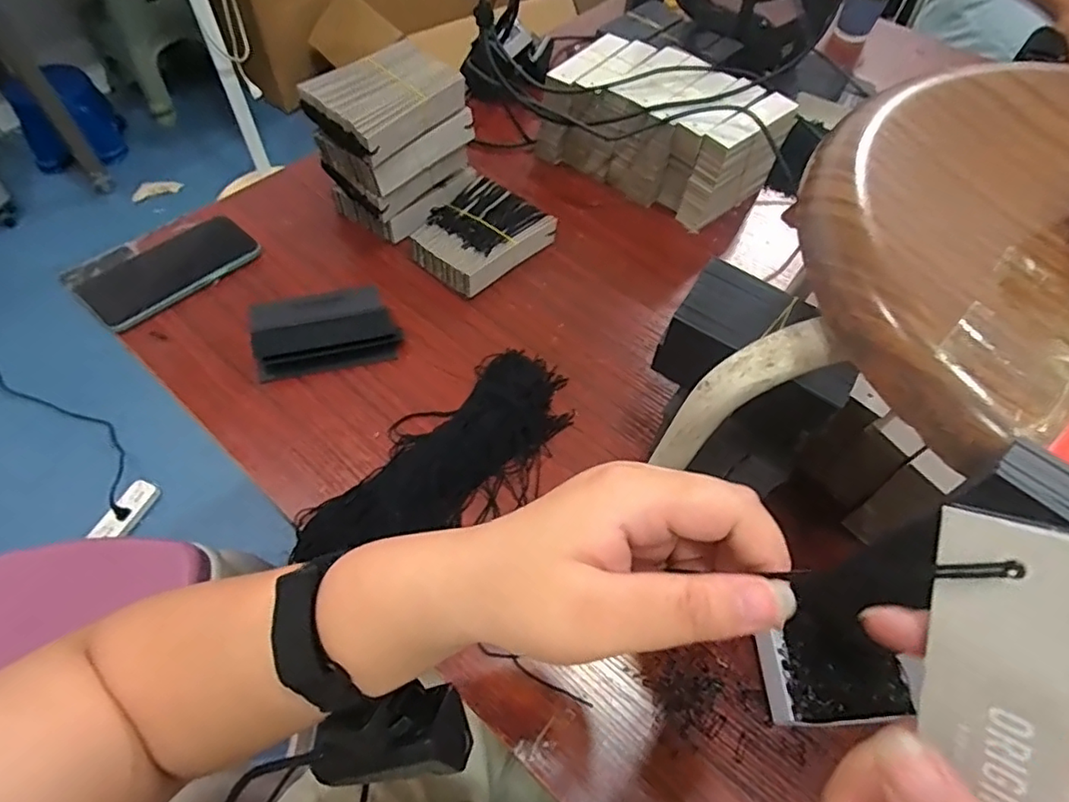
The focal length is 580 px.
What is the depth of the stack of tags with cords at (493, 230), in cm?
62.6
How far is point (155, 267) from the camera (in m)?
0.573
